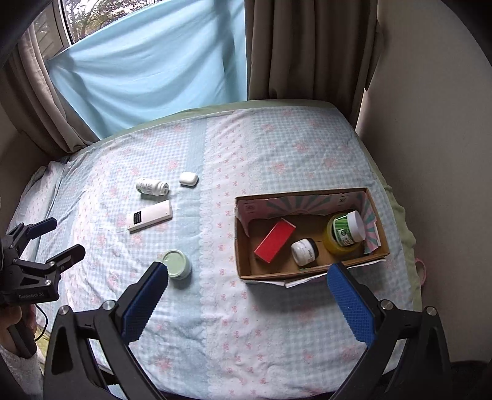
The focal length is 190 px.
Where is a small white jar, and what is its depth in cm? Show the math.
Pixel: (304, 252)
Edges: (293, 257), (316, 246)
Apparent size = √((316 - 293)² + (257 - 246)²) = 25 px
Real size ≈ 5.4 cm
Depth = focal length × real size / apparent size = 190 × 5.4 / 25 = 41.0 cm
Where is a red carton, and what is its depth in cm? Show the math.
Pixel: (274, 242)
Edges: (267, 234), (282, 247)
Apparent size = √((282 - 267)² + (247 - 234)²) = 20 px
Real size ≈ 4.4 cm
Depth = focal length × real size / apparent size = 190 × 4.4 / 20 = 41.8 cm
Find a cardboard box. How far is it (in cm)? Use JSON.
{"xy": [243, 262], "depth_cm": 36.9}
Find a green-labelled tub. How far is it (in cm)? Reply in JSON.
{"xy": [347, 234], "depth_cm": 35.2}
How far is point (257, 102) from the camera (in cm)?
74.4
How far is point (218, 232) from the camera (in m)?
0.476
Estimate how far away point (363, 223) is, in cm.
37.9
